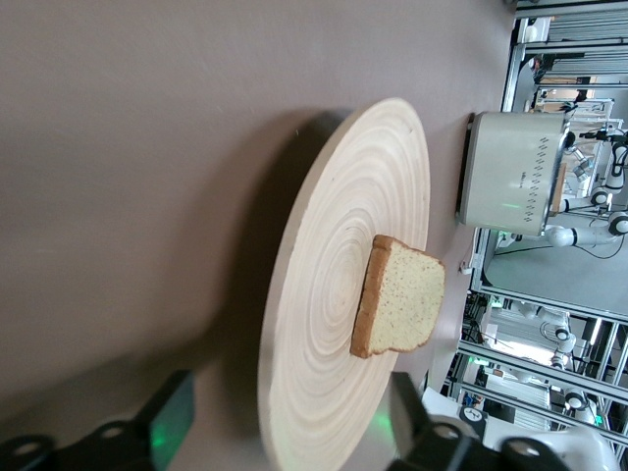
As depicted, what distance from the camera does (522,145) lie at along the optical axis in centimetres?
72.3

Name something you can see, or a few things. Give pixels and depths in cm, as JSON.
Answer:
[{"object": "toaster", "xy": [510, 172], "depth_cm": 74.8}, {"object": "plate", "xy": [334, 254], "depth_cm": 28.5}, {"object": "bread", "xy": [402, 309], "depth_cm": 38.0}]

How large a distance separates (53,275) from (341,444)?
0.916 feet

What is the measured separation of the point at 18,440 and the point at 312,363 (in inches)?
8.07

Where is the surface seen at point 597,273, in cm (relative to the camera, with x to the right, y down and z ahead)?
(158.4, 18.9, 212.9)

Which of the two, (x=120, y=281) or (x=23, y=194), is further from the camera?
(x=120, y=281)

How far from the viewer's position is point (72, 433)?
148 millimetres

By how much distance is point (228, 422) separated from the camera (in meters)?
0.239

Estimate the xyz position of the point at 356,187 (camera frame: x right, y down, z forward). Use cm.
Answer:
(3.0, -3.9, 28.4)

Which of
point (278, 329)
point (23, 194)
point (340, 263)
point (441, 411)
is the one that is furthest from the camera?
point (441, 411)

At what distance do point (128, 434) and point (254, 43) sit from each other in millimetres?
182

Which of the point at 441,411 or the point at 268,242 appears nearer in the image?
the point at 268,242

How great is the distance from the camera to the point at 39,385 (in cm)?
13.4

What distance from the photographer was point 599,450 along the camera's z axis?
732 mm

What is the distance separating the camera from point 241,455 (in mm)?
261

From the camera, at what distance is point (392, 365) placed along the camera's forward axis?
0.414 m

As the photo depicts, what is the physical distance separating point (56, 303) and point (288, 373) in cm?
14.7

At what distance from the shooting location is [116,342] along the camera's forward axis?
159mm
